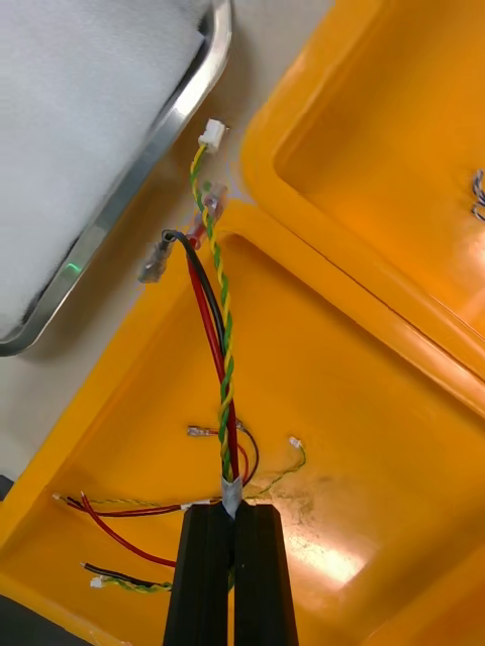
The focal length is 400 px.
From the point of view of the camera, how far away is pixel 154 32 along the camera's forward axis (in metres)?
0.21

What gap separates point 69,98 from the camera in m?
0.23

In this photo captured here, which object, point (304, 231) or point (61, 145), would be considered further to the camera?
point (61, 145)

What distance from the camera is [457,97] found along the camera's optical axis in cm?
22.1

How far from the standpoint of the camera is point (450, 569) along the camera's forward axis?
0.32m

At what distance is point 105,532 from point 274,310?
0.23 meters

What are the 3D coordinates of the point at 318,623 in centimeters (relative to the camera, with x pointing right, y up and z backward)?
(7.4, -26.4, -34.6)

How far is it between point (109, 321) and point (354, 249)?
0.568ft

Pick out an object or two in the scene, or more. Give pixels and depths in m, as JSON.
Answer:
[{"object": "bin", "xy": [332, 405], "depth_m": 0.281}]

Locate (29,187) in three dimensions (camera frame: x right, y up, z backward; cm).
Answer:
(-12.6, 8.4, -24.4)

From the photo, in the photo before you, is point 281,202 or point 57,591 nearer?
point 281,202

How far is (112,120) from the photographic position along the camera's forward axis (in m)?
0.23

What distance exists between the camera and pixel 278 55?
22.4 cm

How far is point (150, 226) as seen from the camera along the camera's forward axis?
25.7cm

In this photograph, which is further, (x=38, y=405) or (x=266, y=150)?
(x=38, y=405)

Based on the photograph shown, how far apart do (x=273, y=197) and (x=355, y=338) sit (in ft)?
0.41

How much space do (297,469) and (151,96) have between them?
267mm

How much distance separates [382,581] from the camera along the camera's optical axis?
328 mm
